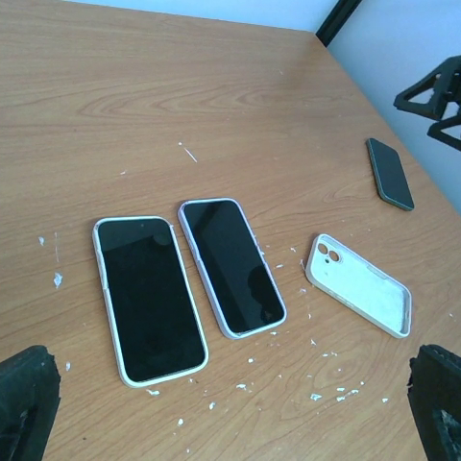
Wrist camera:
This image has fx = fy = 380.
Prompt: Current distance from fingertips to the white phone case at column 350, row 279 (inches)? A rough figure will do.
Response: 16 in.

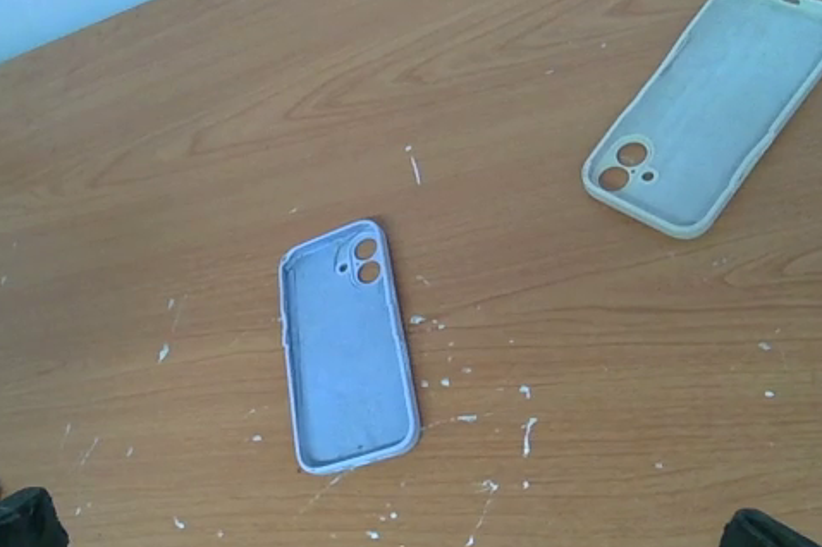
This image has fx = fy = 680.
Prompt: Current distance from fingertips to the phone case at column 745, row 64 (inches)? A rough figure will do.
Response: 15 in.

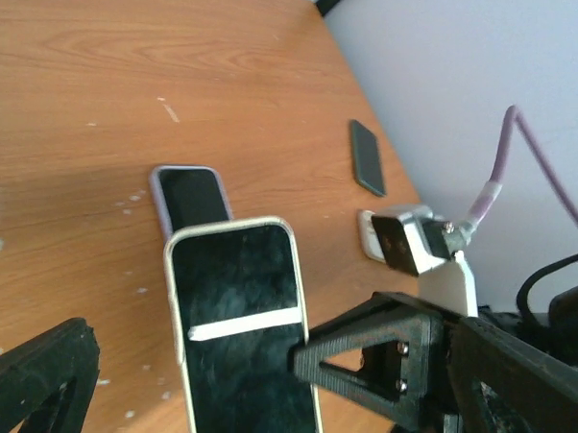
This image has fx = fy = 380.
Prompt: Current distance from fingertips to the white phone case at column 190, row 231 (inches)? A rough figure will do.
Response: 5 in.

